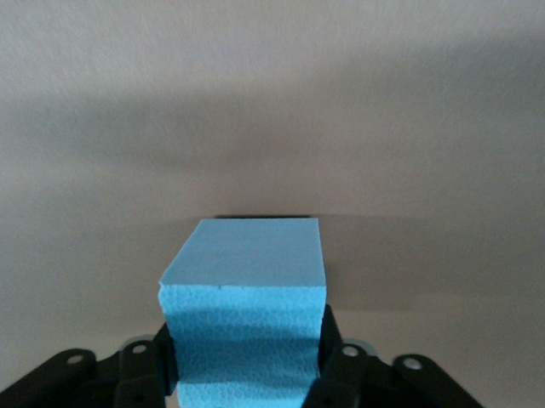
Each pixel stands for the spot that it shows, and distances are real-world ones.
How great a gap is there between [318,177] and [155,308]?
12.4cm

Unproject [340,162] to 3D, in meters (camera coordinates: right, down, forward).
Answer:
(0.030, -0.021, 0.152)

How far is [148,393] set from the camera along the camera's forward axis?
85mm

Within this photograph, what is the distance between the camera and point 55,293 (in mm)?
195

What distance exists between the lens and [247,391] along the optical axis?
0.411 ft

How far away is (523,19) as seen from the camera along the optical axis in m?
0.128

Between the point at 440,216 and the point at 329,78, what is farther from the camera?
the point at 440,216

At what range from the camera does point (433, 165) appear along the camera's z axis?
15.3 cm

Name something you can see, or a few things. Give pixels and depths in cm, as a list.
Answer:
- blue block (242, 314): 11.4 cm

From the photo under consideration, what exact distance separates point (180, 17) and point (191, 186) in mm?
72

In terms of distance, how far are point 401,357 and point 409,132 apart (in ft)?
0.307

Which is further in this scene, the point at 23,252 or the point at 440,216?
the point at 23,252

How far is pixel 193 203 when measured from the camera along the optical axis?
16.4cm

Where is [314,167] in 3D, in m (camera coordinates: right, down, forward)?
(0.018, -0.018, 0.153)

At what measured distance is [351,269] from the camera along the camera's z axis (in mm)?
178

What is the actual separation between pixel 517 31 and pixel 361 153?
0.075 metres

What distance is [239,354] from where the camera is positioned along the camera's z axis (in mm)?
120
